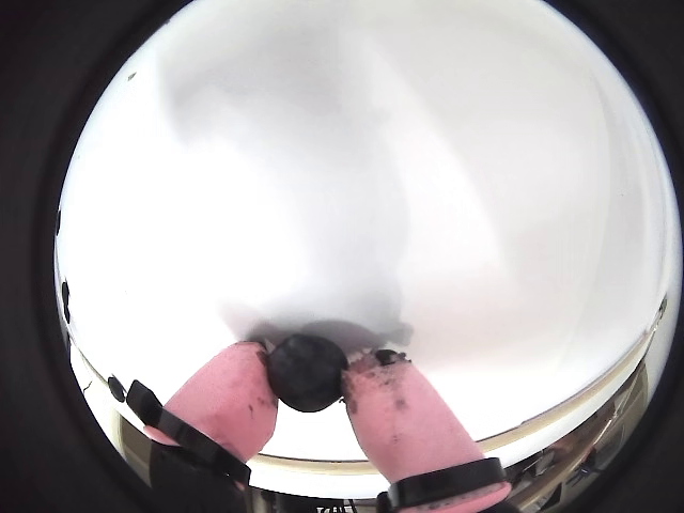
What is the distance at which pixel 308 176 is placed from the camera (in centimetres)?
11.9

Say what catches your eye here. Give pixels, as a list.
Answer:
- white paper [352, 160]

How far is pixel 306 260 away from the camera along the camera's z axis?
12.1 centimetres

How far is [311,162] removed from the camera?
119mm
